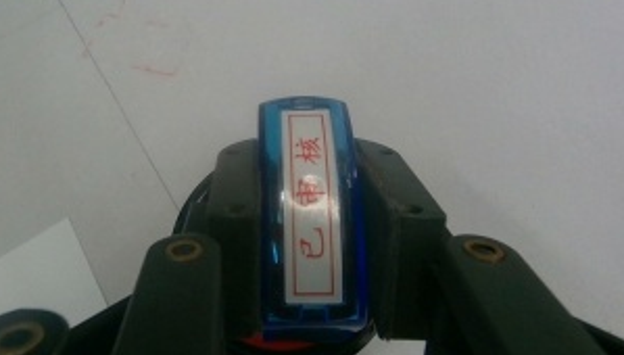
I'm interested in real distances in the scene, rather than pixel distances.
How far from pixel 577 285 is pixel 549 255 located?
1.1 cm

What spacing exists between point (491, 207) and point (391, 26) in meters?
0.080

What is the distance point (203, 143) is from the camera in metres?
0.163

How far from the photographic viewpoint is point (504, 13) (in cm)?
18.4

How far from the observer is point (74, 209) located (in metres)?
0.154

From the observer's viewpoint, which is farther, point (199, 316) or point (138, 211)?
point (138, 211)

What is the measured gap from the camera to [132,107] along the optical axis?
0.169m

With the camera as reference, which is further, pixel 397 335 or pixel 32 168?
pixel 32 168

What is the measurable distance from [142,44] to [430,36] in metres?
0.116

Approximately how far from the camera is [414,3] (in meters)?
0.186

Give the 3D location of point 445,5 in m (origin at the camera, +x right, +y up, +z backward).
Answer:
(0.053, 0.070, -0.185)

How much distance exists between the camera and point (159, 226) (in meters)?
0.152

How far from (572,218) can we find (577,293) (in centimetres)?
2.4

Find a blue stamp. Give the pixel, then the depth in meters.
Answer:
(307, 218), 0.085 meters

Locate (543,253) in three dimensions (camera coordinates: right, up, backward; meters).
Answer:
(0.071, -0.023, -0.150)

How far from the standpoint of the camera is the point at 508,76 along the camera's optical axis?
17.4 cm

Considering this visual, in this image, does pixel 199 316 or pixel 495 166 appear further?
pixel 495 166

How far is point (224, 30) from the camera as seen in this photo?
0.595 ft
